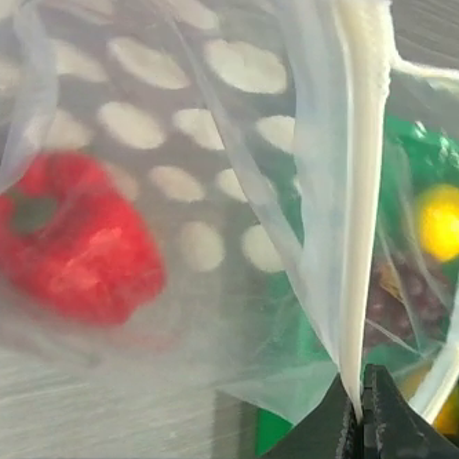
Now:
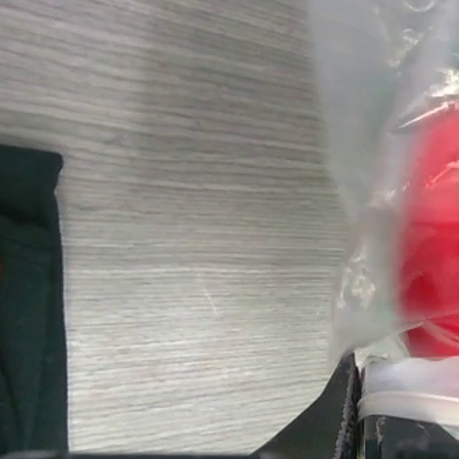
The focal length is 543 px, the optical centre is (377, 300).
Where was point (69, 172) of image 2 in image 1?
out of view
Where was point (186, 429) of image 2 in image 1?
out of view
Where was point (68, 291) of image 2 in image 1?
out of view
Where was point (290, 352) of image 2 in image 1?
[126, 437]
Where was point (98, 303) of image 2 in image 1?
out of view
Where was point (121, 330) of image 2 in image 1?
out of view
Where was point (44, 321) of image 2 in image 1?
out of view
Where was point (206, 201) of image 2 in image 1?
[34, 345]
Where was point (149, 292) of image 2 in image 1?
out of view
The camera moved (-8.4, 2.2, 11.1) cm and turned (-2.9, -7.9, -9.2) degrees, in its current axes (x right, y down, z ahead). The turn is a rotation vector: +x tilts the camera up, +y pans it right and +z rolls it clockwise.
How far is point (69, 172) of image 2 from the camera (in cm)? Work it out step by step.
Same point in image 1: out of view, so can't triangulate
Depth by eye ~ 19.6 cm
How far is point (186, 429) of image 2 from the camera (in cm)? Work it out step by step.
Same point in image 1: out of view, so can't triangulate
Depth by eye ~ 25.3 cm
